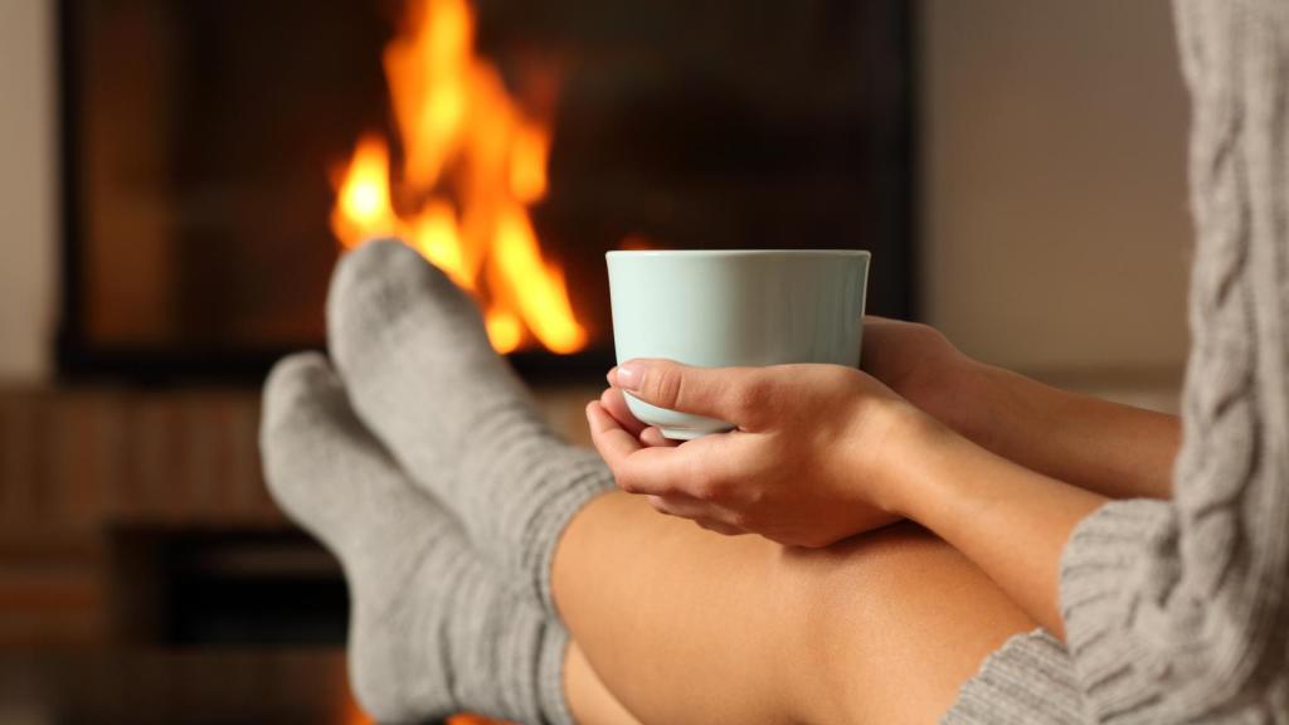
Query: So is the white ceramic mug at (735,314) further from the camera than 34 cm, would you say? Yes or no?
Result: Yes
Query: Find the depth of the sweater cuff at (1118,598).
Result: 75.8 cm
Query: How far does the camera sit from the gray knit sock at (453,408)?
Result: 133.2 cm
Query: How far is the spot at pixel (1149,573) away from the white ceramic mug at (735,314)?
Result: 19.5 cm
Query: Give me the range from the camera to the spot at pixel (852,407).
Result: 85.1 cm
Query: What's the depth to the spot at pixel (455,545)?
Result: 127.9 cm
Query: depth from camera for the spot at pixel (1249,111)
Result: 70.4 cm
